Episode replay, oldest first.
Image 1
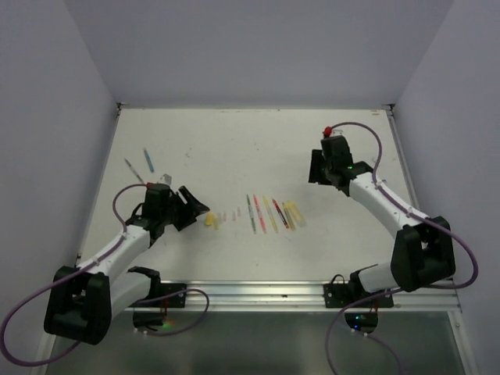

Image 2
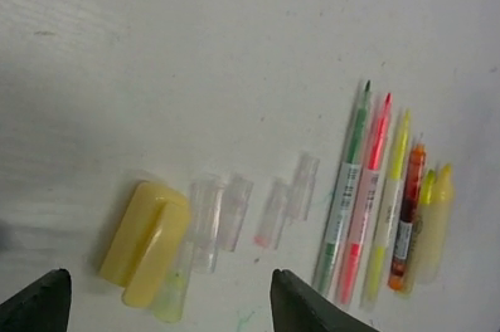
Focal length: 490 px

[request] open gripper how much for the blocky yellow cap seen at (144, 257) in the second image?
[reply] about 2.4 centimetres
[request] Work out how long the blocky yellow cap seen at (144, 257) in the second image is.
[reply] about 4.3 centimetres
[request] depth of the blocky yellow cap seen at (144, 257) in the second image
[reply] about 17.7 centimetres
